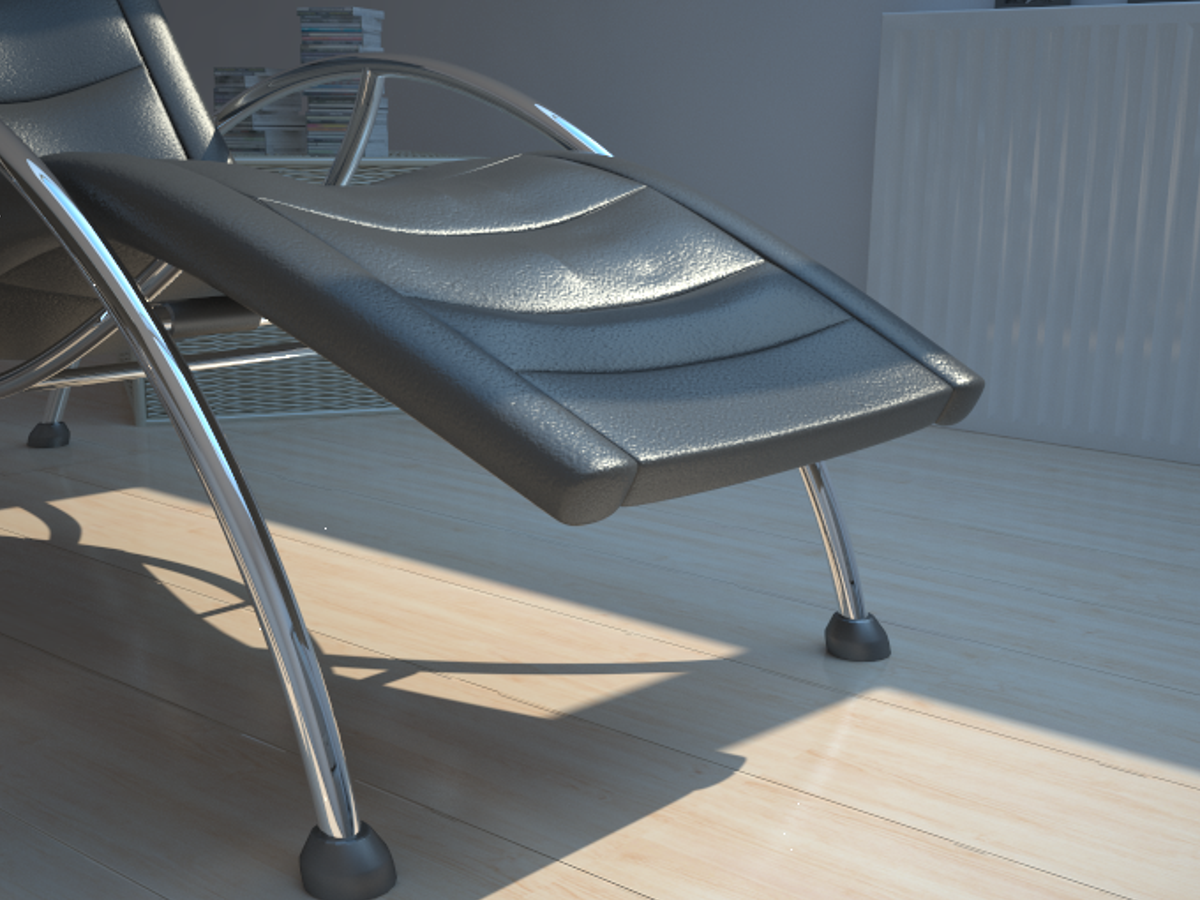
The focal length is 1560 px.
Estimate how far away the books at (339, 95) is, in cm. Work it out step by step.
Opposite edges: (329, 7), (334, 156)
True span ≈ 30.9 cm
Apparent span = √((334 − 329)² + (156 − 7)²) = 149 px
Depth = focal length × true span ÷ apparent span = 1560 × 30.9 ÷ 149 = 323.5 cm
